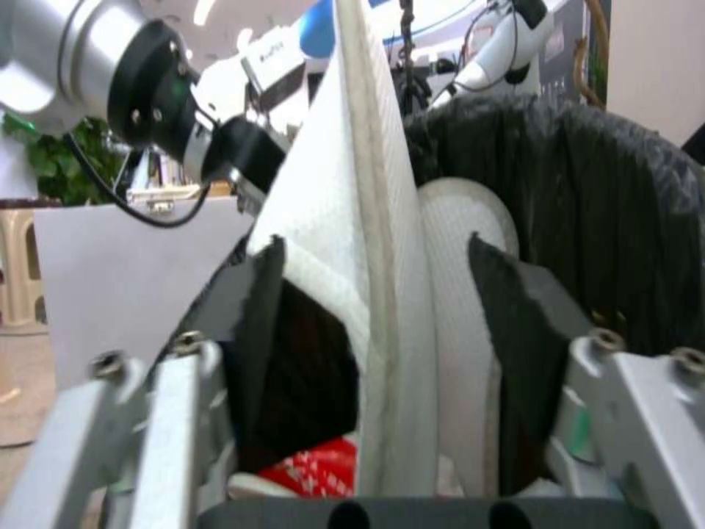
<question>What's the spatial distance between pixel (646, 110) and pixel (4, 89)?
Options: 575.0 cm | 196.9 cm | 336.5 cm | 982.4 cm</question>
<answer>196.9 cm</answer>
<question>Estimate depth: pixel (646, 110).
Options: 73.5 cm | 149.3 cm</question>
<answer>149.3 cm</answer>
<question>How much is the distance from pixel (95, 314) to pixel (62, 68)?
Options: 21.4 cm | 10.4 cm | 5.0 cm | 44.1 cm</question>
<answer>44.1 cm</answer>
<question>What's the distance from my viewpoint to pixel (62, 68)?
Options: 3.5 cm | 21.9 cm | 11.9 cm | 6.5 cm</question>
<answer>21.9 cm</answer>
